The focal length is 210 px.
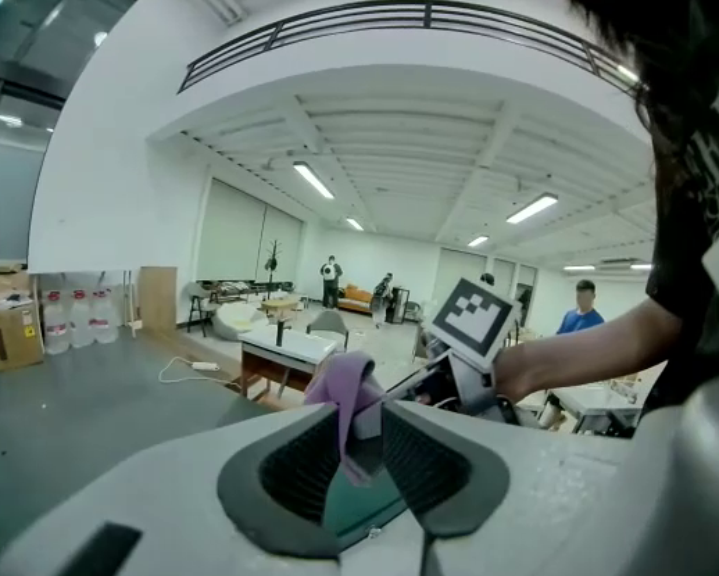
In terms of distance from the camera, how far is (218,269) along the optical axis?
3487 millimetres

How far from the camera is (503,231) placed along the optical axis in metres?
4.12

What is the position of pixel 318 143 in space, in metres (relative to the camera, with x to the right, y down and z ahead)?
(-0.501, -1.792, 2.299)

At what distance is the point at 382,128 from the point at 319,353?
2.34m

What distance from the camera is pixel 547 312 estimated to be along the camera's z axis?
3899mm

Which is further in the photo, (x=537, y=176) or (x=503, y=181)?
(x=503, y=181)

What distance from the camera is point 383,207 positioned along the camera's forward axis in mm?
4454

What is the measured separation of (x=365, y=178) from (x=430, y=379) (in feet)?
12.02

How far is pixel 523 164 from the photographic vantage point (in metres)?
1.86

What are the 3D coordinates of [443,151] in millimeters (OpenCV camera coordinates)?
(982, -1613, 2148)

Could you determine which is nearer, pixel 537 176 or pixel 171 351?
pixel 171 351

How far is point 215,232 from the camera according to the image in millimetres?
3274

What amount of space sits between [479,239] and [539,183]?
223.2 cm

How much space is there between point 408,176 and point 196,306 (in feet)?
12.56

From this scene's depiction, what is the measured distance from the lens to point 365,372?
195 mm

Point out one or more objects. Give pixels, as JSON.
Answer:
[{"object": "teal box", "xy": [364, 501]}]

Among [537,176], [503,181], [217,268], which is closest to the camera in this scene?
[537,176]

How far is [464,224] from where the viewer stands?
4.36 meters
